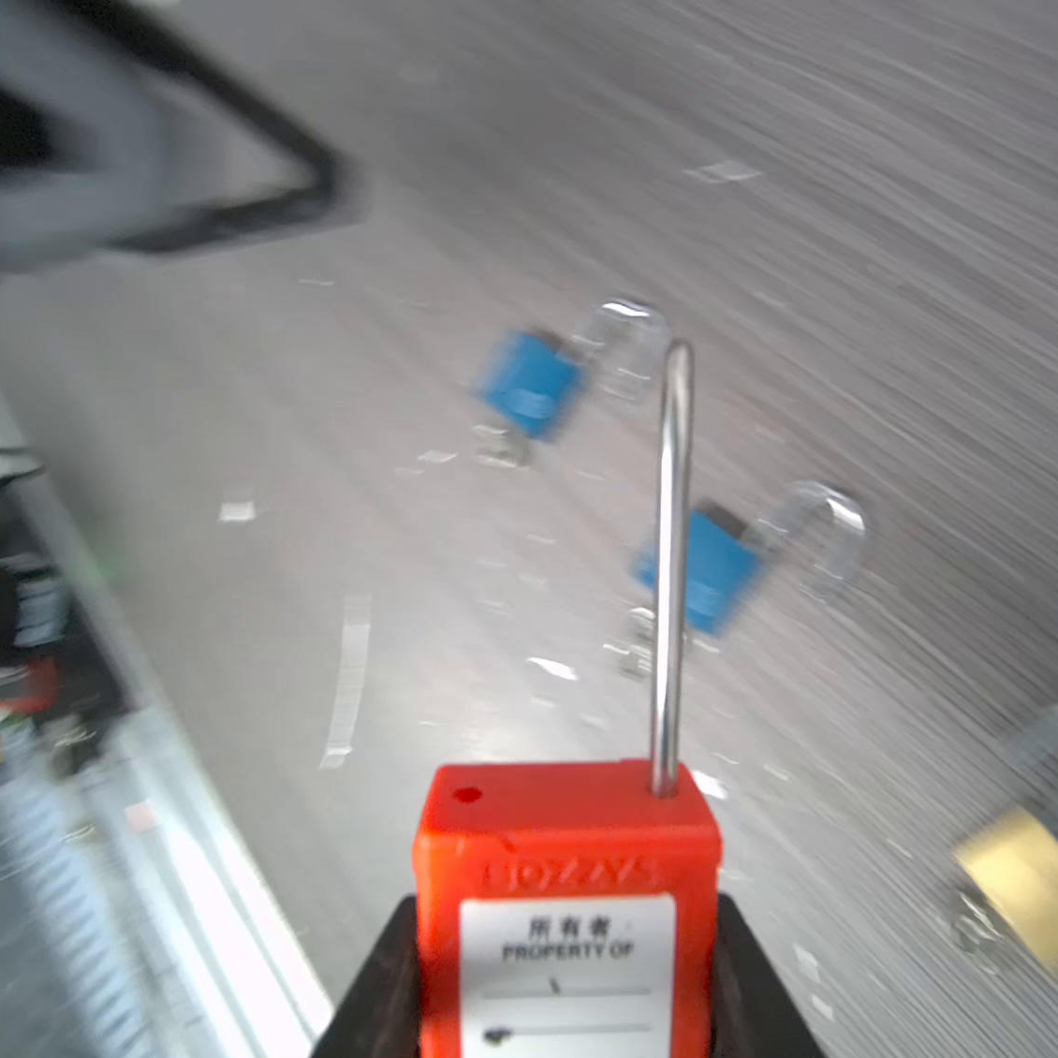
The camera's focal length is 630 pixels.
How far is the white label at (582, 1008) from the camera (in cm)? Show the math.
True size: about 2.6 cm
Edge pixels: (460, 1010), (672, 1008)
Size in pixels = sqrt((672 - 460)^2 + (1010 - 1008)^2) = 212 px
Distance = focal length * true size / size in pixels = 630 * 2.6 / 212 = 7.7 cm
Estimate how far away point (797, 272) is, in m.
0.260
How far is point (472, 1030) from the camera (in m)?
0.078
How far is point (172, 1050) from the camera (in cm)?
31.6
